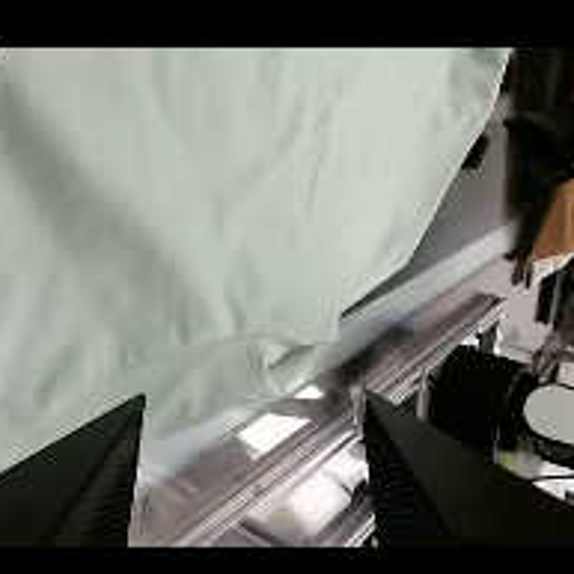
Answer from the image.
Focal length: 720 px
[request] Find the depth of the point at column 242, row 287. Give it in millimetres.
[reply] 433 millimetres
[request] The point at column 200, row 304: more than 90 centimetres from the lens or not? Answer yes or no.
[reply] no
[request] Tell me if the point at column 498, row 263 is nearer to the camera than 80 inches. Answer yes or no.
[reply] yes
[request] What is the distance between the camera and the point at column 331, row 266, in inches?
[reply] 20.5 inches
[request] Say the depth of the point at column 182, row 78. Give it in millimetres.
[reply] 354 millimetres
